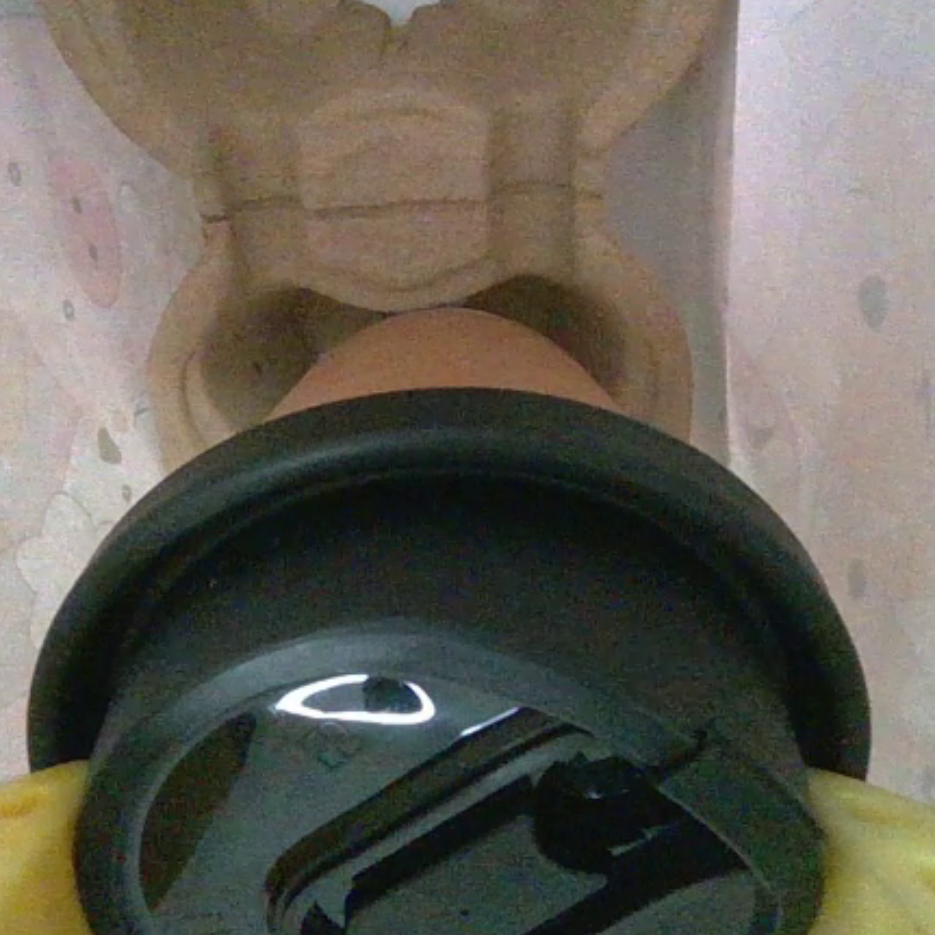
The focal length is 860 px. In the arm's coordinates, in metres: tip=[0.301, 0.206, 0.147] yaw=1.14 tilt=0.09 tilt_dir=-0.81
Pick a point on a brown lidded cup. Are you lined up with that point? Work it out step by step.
Brown lidded cup: pixel (452, 703)
Where the gripper would land: (446, 812)
Error right in the picture ≈ 0.000 m
Error up in the picture ≈ 0.028 m
Picture right, in the arm's axes = (cos(yaw), sin(yaw)) = (cos(1.14), sin(1.14)) = (0.418, 0.909)
Picture up, in the arm's axes = (-sin(yaw), cos(yaw)) = (-0.909, 0.418)
Move = error right × picture right + error up × picture up = 0.000 × (0.418, 0.909) + 0.028 × (-0.909, 0.418) = (-0.025, 0.012) m
New position = tip + move = (0.301, 0.206) + (-0.025, 0.012) = (0.276, 0.218) m
Distance to move = √((-0.025)² + 0.012²) = 0.028 m
Lined up (within 0.02 m)? 0.028 ≥ 0.02, so no
